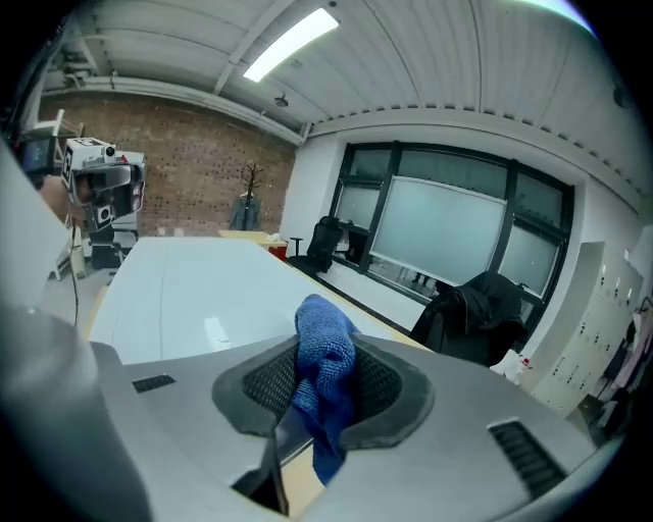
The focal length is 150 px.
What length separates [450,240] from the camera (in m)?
1.75

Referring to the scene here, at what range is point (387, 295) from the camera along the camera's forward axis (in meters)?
2.20

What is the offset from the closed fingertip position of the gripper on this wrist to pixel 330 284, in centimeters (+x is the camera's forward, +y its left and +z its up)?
(267.2, -12.0, -39.4)

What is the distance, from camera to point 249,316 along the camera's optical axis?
0.537ft

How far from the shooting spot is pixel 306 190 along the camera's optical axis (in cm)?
290.7

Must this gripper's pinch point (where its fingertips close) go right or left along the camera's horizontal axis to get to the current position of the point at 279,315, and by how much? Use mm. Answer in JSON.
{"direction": "left", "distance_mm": 49}

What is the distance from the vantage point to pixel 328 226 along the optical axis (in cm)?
239.3

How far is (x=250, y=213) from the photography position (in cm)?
261.6

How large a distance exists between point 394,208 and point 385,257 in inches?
30.77

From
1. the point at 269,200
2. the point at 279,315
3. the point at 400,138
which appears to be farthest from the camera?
the point at 269,200

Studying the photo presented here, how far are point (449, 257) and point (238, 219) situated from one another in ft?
11.32

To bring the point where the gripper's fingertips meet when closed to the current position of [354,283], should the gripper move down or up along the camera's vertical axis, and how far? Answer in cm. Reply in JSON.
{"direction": "down", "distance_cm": 33.9}

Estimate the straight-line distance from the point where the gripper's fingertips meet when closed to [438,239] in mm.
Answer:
2388

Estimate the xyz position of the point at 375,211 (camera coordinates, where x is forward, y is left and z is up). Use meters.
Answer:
(2.304, -0.820, 0.770)

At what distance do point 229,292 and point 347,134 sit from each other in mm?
3050

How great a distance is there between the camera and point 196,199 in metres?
2.08

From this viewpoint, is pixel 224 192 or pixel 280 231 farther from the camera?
pixel 280 231

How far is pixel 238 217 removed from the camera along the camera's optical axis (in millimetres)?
2572

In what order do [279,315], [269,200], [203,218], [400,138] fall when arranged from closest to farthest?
[279,315] → [400,138] → [203,218] → [269,200]

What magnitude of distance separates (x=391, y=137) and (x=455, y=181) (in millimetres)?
1174

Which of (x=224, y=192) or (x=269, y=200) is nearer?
(x=224, y=192)

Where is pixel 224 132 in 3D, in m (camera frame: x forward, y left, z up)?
(1.914, 1.685, 2.195)

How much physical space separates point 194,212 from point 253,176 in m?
1.20

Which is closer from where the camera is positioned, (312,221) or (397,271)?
(397,271)

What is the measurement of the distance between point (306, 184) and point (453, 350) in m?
3.20

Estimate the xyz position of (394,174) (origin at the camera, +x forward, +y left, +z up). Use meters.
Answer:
(2.151, -1.120, 1.361)

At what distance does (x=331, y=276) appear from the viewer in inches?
109.45
